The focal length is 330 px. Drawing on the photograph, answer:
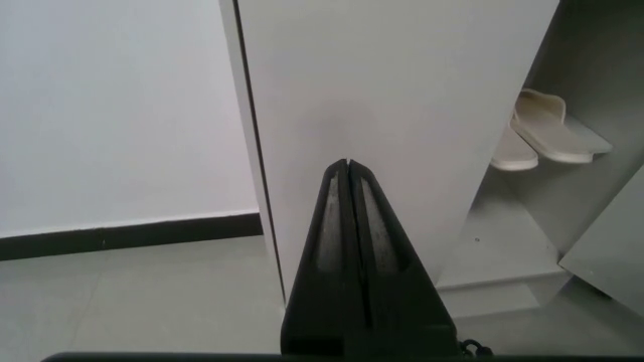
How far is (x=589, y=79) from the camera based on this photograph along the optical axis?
493 millimetres

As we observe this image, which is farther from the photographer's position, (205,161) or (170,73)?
(205,161)

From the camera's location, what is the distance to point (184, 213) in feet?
2.337

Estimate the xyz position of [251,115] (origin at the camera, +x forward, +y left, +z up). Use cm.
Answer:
(26.0, 5.5, 5.5)

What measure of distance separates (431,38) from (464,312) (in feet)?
1.850

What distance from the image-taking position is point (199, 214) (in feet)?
2.359

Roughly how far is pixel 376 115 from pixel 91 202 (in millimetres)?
648

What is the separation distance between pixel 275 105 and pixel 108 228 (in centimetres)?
63.5

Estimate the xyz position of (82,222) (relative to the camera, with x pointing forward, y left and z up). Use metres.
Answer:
(0.697, 0.506, -0.081)

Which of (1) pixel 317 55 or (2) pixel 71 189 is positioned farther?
(2) pixel 71 189

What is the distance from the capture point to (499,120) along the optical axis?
31.0 cm

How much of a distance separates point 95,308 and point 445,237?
0.677 meters

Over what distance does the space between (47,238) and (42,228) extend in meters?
0.025

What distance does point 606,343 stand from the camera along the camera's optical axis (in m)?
0.618

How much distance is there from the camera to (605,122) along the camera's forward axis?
0.472 m

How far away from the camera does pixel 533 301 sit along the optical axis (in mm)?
648

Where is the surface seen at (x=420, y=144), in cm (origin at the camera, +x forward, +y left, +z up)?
(31.5, -9.4, 3.8)

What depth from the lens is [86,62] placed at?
49.3 cm

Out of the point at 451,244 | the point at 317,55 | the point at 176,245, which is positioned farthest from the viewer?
the point at 176,245

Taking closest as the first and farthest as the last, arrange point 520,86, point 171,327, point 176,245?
point 520,86 → point 171,327 → point 176,245

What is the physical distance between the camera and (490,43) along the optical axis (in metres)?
0.257

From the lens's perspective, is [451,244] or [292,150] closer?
[292,150]

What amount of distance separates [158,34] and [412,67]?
39.7cm
